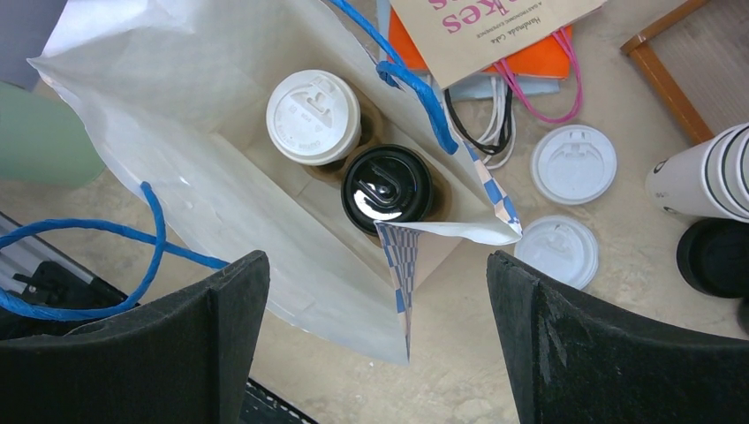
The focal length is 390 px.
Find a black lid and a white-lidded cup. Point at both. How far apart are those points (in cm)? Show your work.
Black lid: at (386, 190), depth: about 35.1 cm
White-lidded cup: at (313, 114), depth: about 35.4 cm
Difference in the image plane: about 9.7 cm
Depth difference = 35.4 - 35.1 = 0.3 cm
Straight-line distance = sqrt(difference in the image plane^2 + depth difference^2) = sqrt(9.7^2 + 0.3^2) = 9.7 cm
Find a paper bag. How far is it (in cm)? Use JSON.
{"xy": [466, 33], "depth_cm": 43.5}
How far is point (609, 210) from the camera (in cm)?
44.5
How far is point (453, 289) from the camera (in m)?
0.46
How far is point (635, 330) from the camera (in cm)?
7.2
